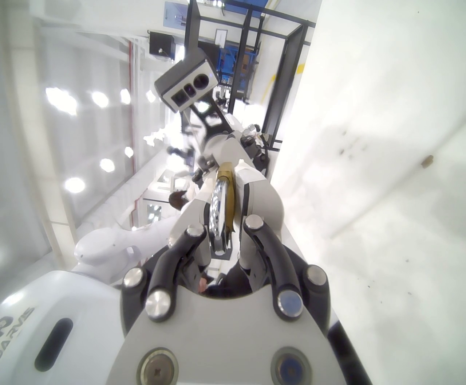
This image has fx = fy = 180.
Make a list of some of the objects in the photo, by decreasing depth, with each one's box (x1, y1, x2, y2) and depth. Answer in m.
- black monitor: [149, 32, 175, 60]; 4.185 m
- black metal frame: [185, 0, 316, 151]; 1.202 m

